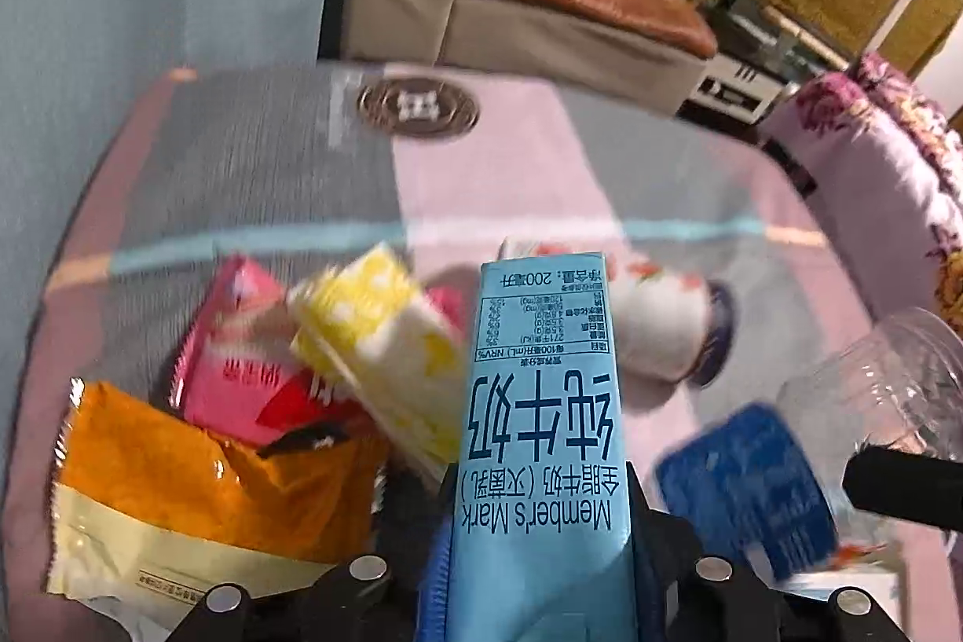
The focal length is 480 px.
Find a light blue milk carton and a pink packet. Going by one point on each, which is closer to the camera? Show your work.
Light blue milk carton: at (539, 616), depth ≈ 8.4 cm
Pink packet: at (242, 385), depth ≈ 14.6 cm
Comparison: 8.4 < 14.6
Closer to the camera: light blue milk carton
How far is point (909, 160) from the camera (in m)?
0.548
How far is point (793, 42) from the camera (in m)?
1.167
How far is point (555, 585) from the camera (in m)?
0.087
